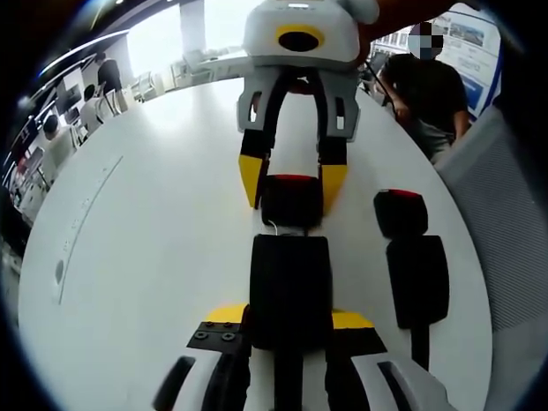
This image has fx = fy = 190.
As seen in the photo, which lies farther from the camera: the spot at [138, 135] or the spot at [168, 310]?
That would be the spot at [138, 135].

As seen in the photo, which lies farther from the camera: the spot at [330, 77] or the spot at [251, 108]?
That would be the spot at [251, 108].

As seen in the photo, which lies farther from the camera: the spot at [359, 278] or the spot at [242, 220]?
That would be the spot at [242, 220].

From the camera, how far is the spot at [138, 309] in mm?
Maybe 113 millimeters.

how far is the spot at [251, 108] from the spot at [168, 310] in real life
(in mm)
About 181 millimeters.

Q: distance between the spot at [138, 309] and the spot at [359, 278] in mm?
192 millimeters

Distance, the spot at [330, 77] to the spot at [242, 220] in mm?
About 145 millimeters.

